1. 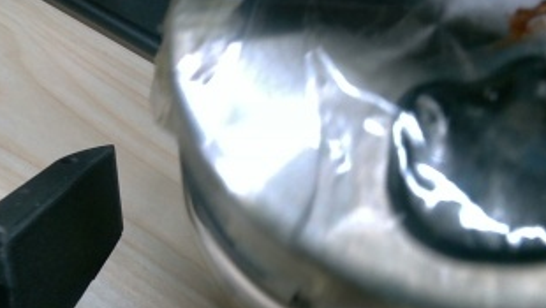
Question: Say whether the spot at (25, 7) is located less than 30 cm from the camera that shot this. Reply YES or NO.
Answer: YES

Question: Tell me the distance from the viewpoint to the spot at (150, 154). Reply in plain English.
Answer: Somewhere near 14.6 cm.

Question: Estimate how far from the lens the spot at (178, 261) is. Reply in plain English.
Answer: I'd estimate 13.0 cm.

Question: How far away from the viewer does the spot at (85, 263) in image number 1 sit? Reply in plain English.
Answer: About 7.2 cm.

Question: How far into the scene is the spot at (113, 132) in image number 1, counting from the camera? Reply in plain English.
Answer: Its depth is about 14.9 cm.

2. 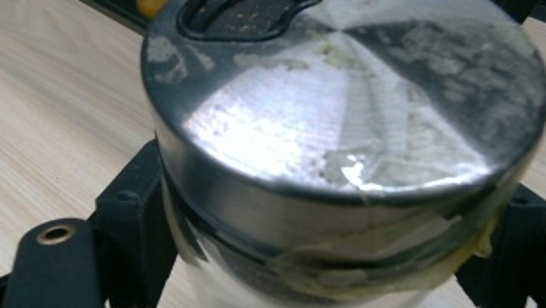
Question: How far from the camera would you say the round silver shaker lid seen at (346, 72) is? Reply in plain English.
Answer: Estimated at 5.9 cm.

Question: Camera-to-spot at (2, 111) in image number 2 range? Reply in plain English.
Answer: It's about 24.7 cm away.

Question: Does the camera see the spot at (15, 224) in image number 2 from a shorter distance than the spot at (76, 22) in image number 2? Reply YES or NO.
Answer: YES

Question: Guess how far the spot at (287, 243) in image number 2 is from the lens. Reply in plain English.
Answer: Around 5.4 cm.

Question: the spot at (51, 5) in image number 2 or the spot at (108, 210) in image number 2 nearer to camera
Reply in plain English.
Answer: The spot at (108, 210) in image number 2 is closer to the camera.

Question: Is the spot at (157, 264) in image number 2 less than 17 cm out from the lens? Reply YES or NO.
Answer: YES

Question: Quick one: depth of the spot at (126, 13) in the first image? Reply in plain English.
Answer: 16.1 cm from the camera.

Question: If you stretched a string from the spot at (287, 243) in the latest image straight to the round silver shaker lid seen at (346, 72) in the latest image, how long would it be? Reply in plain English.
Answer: Close to 2.7 cm.

